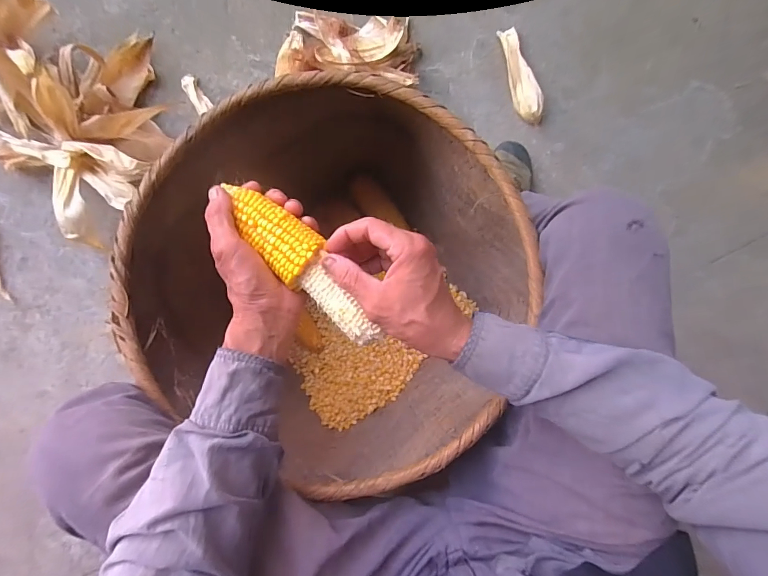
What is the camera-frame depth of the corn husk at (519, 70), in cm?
84.9
